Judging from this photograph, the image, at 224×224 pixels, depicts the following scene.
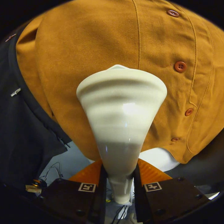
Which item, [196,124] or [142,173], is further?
[196,124]

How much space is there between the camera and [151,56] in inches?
3.39

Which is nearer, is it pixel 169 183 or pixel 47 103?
pixel 169 183

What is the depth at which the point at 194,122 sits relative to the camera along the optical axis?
0.132 m

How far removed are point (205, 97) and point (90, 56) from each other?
0.559ft

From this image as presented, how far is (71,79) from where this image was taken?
114 mm

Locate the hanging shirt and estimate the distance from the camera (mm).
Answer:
(106, 46), 84 mm

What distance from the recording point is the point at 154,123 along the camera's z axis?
0.471 ft

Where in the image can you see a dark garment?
(3, 124)

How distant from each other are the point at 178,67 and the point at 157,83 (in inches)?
1.58

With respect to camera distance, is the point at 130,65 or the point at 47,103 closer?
the point at 130,65

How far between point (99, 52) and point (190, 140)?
0.753 feet

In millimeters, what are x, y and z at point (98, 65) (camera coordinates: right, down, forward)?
(-16, -58, 101)

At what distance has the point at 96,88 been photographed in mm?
98

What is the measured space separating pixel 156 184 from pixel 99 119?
9.0 centimetres

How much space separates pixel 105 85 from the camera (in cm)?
9.5

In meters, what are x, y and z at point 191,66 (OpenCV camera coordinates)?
(0.094, -0.066, 0.084)

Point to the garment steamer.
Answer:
(121,105)

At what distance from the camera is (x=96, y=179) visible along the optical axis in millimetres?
80

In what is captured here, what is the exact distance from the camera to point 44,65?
0.329ft
